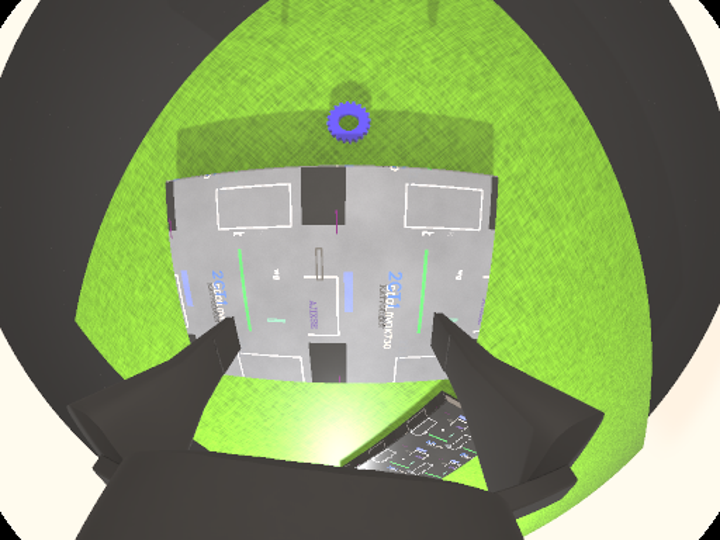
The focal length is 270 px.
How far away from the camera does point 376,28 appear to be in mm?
148

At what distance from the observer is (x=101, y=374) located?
4.080 ft

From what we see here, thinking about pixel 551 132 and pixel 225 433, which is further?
pixel 225 433

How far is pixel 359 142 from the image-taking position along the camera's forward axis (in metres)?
0.176

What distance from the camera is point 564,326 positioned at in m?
0.226

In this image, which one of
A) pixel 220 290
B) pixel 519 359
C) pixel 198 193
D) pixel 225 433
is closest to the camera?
pixel 198 193

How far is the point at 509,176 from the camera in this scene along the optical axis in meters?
0.183

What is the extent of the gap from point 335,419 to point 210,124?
295mm

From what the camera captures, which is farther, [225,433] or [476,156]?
[225,433]

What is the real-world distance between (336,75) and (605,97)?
1686 mm

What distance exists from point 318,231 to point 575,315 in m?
0.274

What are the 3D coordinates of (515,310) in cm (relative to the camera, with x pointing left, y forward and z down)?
(-14.2, 21.7, 3.7)

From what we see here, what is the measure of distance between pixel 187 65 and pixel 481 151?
1313mm

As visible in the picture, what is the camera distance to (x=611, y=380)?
262 mm

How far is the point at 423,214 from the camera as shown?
0.559 ft

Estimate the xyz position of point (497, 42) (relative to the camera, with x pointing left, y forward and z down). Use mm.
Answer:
(-115, 149, -191)

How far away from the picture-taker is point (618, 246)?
201 millimetres
